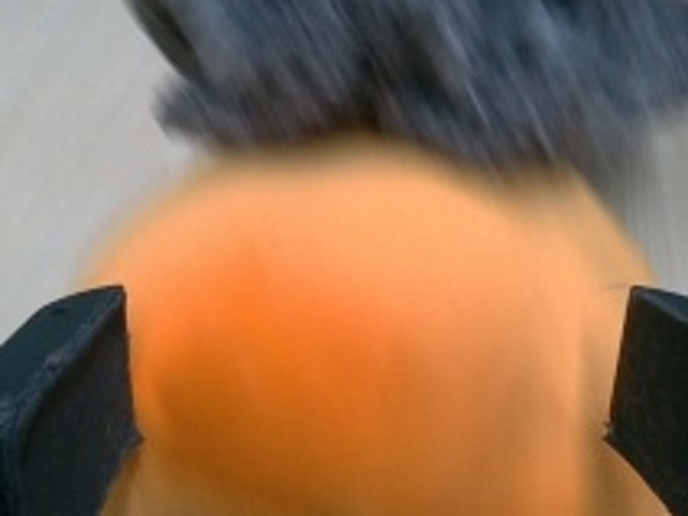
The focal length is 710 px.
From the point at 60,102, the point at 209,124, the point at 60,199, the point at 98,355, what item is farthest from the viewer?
the point at 60,102

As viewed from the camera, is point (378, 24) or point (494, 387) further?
point (378, 24)

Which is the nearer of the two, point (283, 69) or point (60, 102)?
point (283, 69)

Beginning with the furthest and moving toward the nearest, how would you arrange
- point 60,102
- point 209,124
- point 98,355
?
point 60,102
point 209,124
point 98,355

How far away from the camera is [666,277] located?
0.236 meters

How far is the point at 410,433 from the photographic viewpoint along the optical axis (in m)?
0.086

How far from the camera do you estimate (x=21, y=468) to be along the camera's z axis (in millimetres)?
62

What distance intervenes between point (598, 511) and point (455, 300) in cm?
3.2

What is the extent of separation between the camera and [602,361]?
0.097 m

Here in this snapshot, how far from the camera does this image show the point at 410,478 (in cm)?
8.5

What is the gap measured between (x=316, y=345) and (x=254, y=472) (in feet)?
0.058

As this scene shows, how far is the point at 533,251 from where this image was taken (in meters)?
0.100

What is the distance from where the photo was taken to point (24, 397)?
0.065 meters

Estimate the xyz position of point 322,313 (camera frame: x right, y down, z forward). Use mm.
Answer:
(-3, 7, 91)

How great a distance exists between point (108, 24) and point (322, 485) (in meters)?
0.363

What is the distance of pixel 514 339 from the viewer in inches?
3.66

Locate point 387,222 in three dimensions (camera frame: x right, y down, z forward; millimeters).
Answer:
(6, -5, 97)

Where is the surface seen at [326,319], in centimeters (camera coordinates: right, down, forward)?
(-0.2, 0.8, 9.1)

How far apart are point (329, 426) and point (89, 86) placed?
0.308m

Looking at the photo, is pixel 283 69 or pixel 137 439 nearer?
pixel 137 439

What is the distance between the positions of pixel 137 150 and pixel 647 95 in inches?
8.55

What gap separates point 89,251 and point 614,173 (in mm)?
202

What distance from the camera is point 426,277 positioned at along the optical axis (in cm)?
9.4
